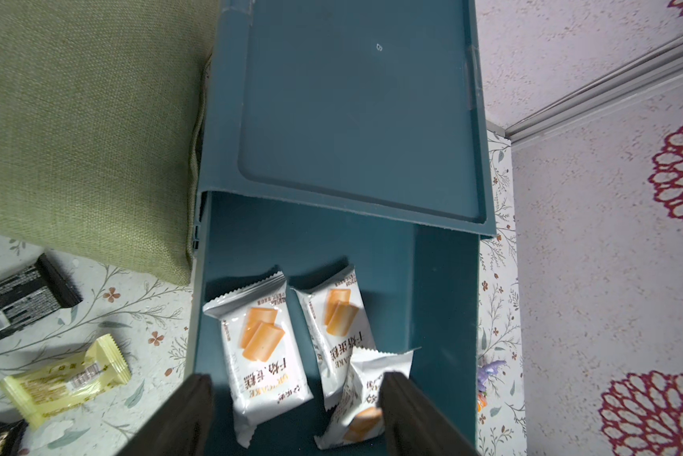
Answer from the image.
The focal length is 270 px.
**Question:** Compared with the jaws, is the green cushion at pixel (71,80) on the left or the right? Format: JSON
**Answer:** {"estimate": "left"}

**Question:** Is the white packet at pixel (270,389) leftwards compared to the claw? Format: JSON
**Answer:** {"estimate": true}

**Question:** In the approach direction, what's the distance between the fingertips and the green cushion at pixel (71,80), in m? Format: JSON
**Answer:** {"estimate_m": 0.147}

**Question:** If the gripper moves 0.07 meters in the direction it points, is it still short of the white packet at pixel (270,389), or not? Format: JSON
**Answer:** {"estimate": false}

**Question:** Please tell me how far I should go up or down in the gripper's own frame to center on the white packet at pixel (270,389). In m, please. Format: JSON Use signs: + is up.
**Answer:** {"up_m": -0.071}

